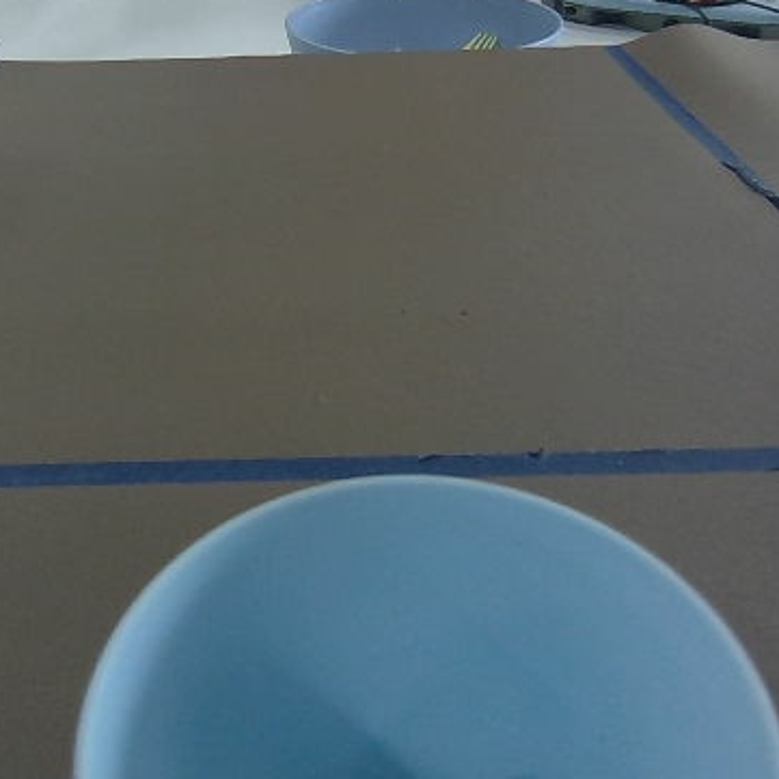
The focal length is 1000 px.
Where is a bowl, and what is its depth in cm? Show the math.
Pixel: (398, 18)
Opposite edges: (285, 23), (557, 15)
Size in the image = sqrt((557 - 285)**2 + (23 - 15)**2) = 272 px
Real size ~ 19.8 cm
Depth = focal length * real size / size in the image = 1000 * 19.8 / 272 = 72.8 cm
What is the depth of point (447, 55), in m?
0.621
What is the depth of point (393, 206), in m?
0.432
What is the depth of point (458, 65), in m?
0.605
